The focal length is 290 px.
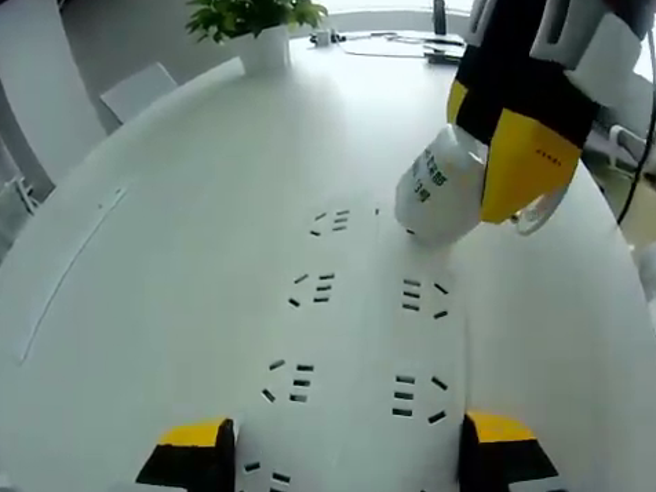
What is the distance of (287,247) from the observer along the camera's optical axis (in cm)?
20.0

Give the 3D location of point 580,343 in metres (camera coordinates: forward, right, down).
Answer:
(0.114, 0.147, 0.051)

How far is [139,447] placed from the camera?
11.5 cm

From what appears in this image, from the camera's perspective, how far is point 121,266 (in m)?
0.227

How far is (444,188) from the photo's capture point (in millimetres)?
120

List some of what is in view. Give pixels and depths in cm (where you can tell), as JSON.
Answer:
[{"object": "potted plant", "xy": [255, 3]}, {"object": "white charger", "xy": [430, 189], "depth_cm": 12.7}, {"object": "white desk", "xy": [161, 217], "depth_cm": 26.5}, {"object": "white power strip", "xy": [354, 354], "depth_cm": 12.4}]

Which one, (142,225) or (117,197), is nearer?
(142,225)

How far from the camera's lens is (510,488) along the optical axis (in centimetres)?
4.3

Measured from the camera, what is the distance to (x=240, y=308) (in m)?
0.172

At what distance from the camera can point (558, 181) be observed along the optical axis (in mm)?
78

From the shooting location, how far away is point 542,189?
83 mm

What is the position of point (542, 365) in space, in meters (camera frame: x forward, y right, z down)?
(0.113, 0.114, 0.059)

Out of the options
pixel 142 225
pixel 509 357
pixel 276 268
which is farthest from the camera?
pixel 142 225

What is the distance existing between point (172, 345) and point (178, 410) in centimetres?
4.5

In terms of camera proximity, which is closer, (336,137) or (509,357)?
(509,357)

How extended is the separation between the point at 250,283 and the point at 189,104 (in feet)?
2.150

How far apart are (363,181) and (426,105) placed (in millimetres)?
203

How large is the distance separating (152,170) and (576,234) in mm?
502
